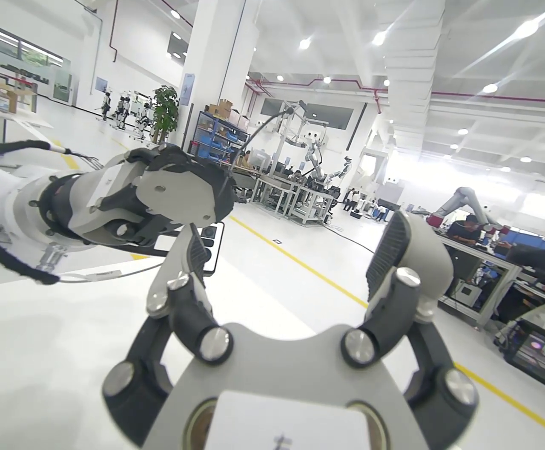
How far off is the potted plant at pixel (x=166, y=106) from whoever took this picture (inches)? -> roughly 178.8 in
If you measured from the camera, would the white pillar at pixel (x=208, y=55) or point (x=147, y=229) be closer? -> point (x=147, y=229)
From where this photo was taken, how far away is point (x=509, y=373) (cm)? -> roughly 180.0 cm
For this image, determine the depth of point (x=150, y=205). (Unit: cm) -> roughly 12.3 cm
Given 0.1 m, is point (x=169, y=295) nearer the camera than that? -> yes
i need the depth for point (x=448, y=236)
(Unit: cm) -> roughly 288.9 cm
